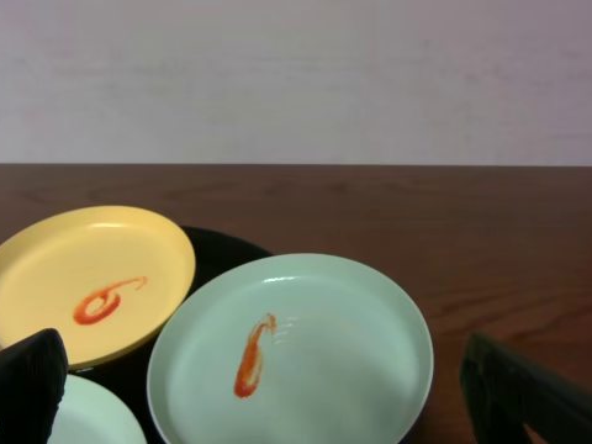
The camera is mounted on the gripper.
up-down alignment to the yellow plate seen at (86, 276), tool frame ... down: 0.124 m
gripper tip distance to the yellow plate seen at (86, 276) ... 0.306 m
